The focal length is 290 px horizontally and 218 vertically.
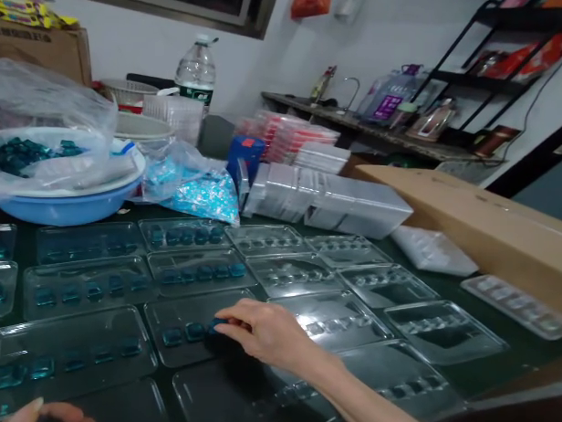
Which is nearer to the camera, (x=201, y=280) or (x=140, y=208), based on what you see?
(x=201, y=280)

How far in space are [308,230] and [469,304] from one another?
32.1 centimetres

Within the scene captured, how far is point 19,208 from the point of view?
1.229 ft

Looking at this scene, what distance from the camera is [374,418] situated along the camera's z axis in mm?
221

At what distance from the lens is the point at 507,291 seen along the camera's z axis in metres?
0.635

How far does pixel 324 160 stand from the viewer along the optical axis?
0.756 metres

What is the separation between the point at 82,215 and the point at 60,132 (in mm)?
207

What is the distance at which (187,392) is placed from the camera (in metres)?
0.234

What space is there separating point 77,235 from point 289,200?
40.9cm

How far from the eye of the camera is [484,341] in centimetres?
46.9

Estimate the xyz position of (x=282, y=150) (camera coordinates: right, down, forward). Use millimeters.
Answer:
(-6, -229, 915)

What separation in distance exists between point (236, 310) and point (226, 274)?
5.59 inches

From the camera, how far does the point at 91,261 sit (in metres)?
0.356

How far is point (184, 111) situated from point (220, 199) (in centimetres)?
47.3

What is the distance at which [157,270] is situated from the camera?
381 mm

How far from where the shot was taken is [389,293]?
0.510 m

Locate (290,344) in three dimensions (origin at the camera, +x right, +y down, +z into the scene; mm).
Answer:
(10, 161, 250)

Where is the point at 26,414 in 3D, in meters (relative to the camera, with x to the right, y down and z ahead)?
(-0.139, 0.151, 0.112)

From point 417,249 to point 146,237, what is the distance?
1.783 feet
